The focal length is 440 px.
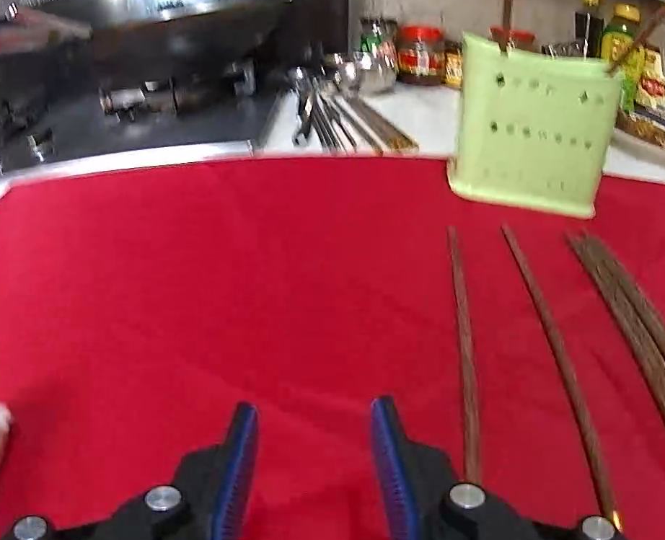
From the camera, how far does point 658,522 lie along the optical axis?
13.7 centimetres

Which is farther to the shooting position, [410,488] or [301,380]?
[301,380]

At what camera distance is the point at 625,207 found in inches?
14.94

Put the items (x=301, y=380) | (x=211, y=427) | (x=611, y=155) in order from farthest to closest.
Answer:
(x=611, y=155) > (x=301, y=380) > (x=211, y=427)

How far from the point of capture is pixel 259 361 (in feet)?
0.731

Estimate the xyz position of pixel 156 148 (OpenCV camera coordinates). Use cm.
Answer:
(-20.2, -14.5, 47.7)

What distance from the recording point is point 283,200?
1.203 ft

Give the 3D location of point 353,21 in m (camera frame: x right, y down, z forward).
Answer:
(0.044, -0.469, 0.744)

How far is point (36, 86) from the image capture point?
2.518 ft

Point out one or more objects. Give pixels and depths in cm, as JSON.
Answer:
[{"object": "red-clothed counter", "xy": [184, 284], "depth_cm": 27.5}]

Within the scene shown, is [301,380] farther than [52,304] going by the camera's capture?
No

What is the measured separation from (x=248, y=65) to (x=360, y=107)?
0.596ft

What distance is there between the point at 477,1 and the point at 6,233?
84.3 centimetres

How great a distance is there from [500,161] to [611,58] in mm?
656

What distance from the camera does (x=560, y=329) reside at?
0.241 m

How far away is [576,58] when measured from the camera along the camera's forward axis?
0.704 m

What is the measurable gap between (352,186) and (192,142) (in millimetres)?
219

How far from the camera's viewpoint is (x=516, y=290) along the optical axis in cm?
27.1
